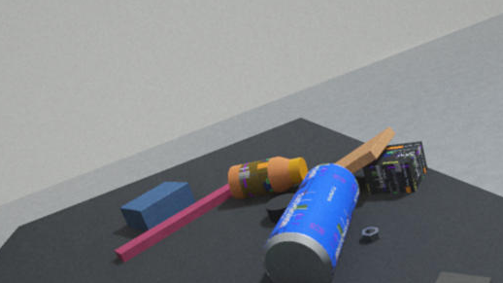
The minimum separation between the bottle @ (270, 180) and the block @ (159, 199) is 7.5 cm.
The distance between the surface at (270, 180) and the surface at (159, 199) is 15.1 cm.
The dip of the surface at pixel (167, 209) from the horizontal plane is 90°.
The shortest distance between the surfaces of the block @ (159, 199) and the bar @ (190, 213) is 2.2 cm.
